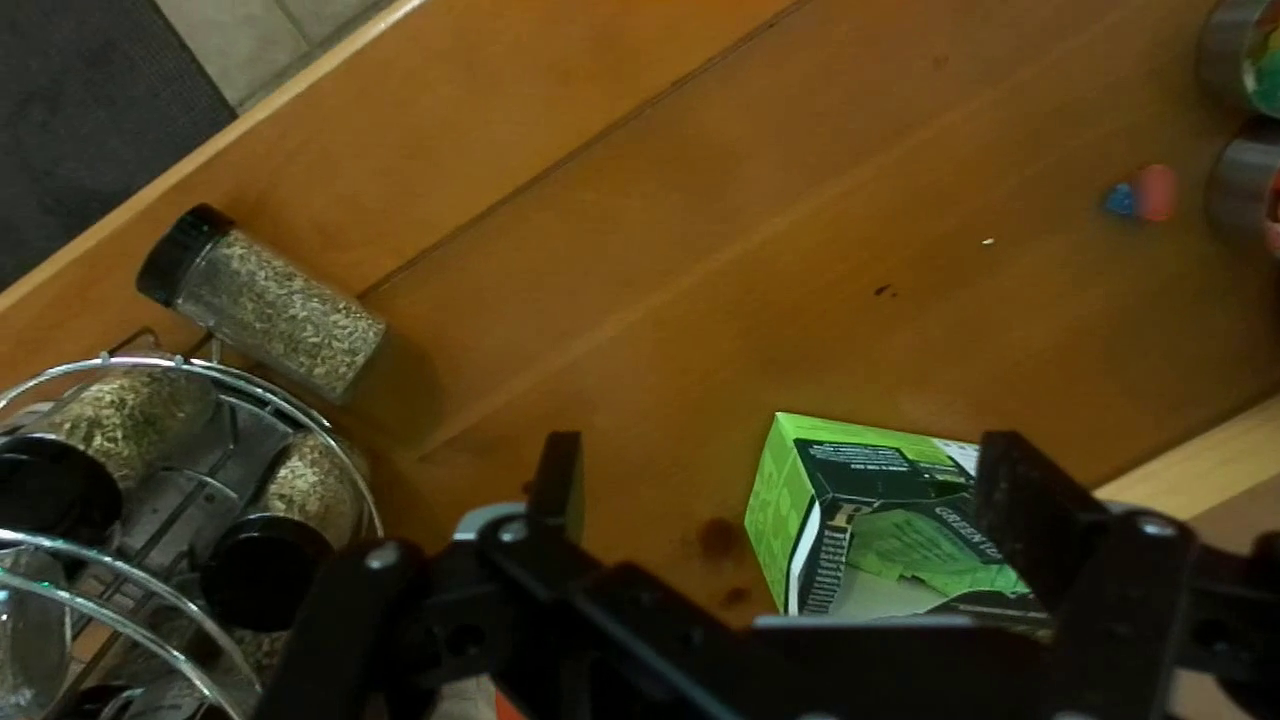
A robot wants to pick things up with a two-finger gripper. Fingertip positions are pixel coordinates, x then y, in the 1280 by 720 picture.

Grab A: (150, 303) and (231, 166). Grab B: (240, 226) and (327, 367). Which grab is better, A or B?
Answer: A

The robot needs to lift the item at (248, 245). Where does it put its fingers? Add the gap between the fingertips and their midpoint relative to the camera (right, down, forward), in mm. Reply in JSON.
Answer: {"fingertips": [[251, 366], [305, 221]], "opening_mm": 74, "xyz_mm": [-162, -30, 324]}

